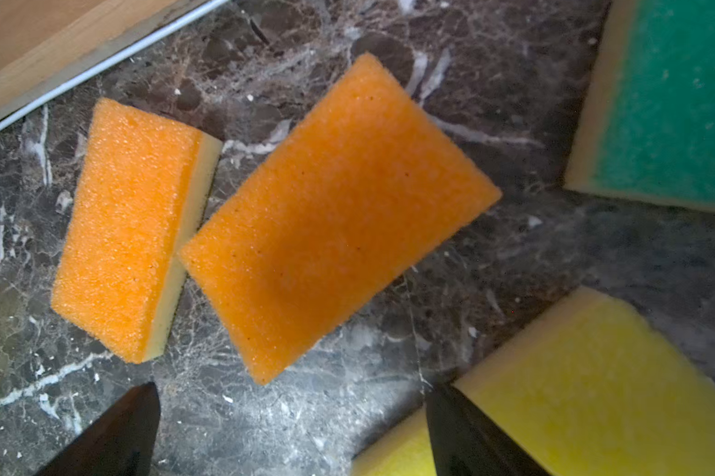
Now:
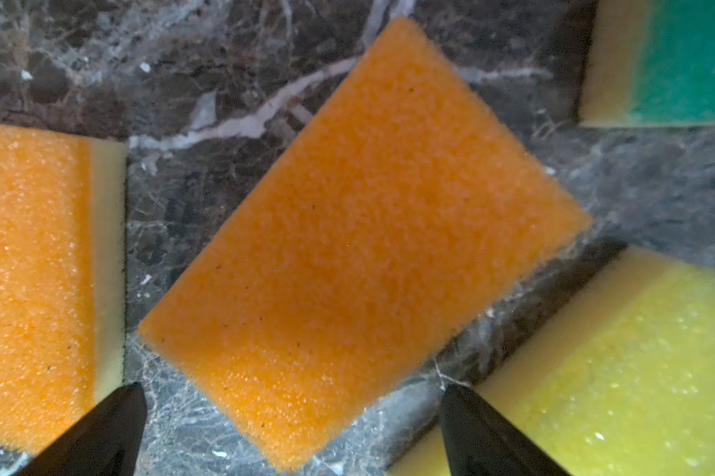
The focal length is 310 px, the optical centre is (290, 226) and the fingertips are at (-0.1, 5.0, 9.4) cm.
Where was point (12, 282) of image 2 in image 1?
[131, 214]
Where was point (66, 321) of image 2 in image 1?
[155, 247]
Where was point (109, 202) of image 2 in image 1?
[203, 177]
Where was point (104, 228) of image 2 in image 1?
[195, 193]
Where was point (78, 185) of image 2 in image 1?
[189, 158]
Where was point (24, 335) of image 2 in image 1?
[126, 252]
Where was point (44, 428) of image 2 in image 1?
[117, 324]
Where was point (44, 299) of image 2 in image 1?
[146, 230]
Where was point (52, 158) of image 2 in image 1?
[179, 138]
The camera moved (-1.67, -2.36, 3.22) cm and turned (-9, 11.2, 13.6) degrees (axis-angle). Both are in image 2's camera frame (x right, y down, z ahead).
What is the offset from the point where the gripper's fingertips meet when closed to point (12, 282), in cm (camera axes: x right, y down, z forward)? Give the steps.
Match in image 1: (131, 214)
Lens distortion: small
With the camera's turn undone = (131, 214) rotated by (9, -11.2, -13.6) degrees = (39, 211)
Shift in y = 211 - 282 = -71 px
Pixels from centre = 211 - 226 = -15 px
Depth = (focal length * move down - pixels from centre * move ahead) / shift = (310 * (-2.36) - (-15) * 3.22) / (-71) = (-731.6 - (-48.3)) / (-71) = -683.3 / (-71) = 9.6 cm
Right of the camera ≈ -8.7 cm
Down from the camera ≈ 1.6 cm
From the fingertips = (right, down, depth) - fingertips = (-8.7, 1.6, 9.6) - (-0.1, 5.0, 9.4) = (-8.6, -3.4, 0.2) cm
Between the fingers? no
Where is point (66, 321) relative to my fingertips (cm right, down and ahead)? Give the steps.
Match in image 1: (155, 247)
Lens distortion: small
With the camera's turn undone = (155, 247) rotated by (9, -11.2, -13.6) degrees = (81, 240)
Shift in y = 240 - 321 = -81 px
Pixels from centre = 240 - 226 = 14 px
Depth = (focal length * move down - pixels from centre * move ahead) / shift = (310 * (-2.36) - 14 * 3.22) / (-81) = (-731.6 - 45.08) / (-81) = -776.68 / (-81) = 9.6 cm
Right of the camera ≈ -7.0 cm
Down from the camera ≈ 2.7 cm
From the fingertips = (right, down, depth) - fingertips = (-7.0, 2.7, 9.6) - (-0.1, 5.0, 9.4) = (-6.9, -2.3, 0.2) cm
Between the fingers? no
